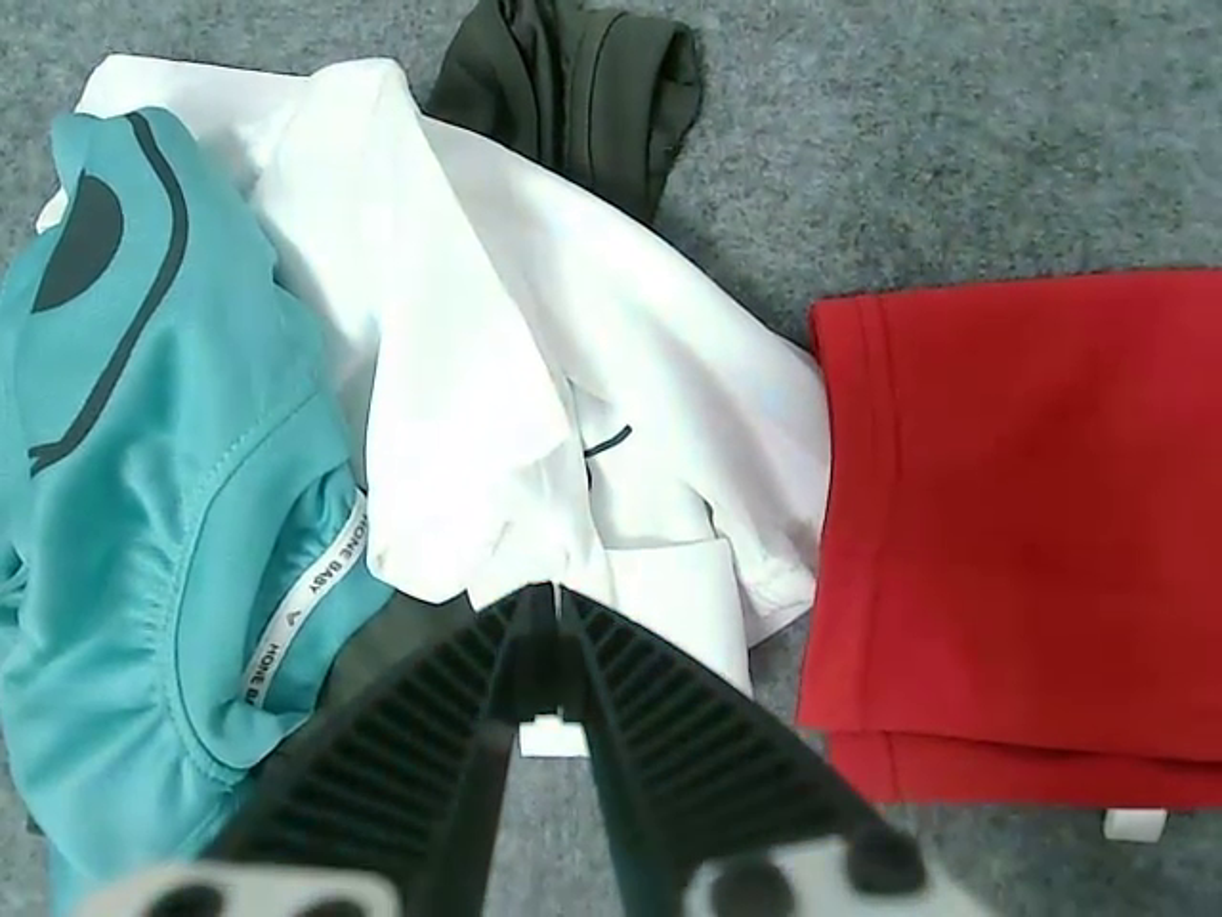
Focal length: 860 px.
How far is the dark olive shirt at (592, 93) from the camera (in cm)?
27.0
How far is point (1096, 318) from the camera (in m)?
0.249
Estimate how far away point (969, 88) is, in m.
0.270
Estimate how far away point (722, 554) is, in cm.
23.3
